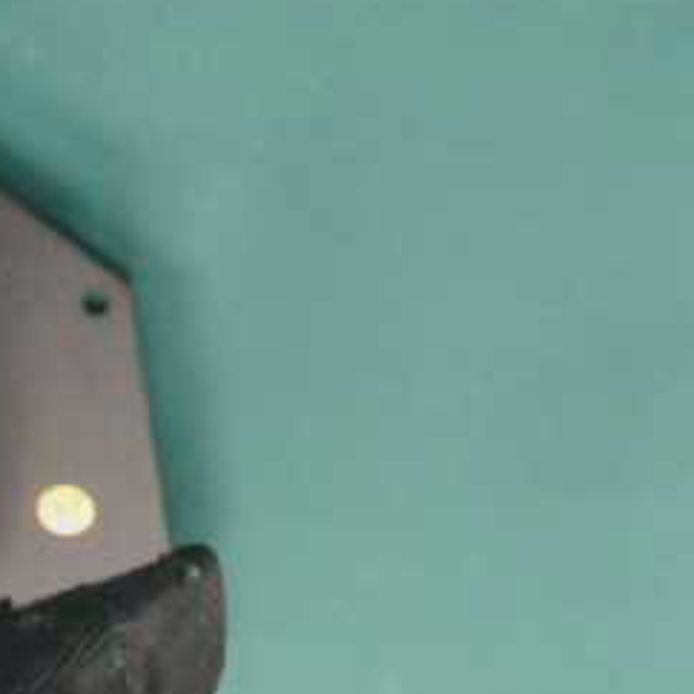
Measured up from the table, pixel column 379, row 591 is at 0.0 centimeters.
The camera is 36.1 centimeters above the table.
